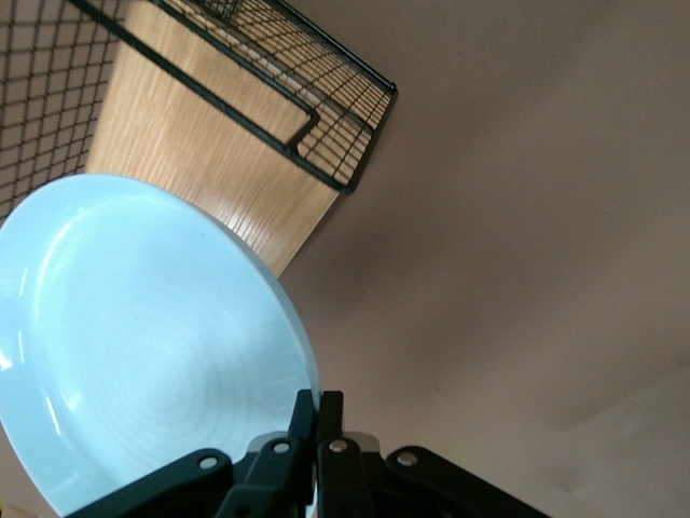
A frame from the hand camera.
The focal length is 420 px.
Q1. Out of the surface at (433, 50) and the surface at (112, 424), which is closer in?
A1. The surface at (112, 424)

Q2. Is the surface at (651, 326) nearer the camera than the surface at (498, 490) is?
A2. Nope

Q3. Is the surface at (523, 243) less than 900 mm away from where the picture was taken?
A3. Yep

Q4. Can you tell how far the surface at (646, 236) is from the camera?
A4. 400 mm

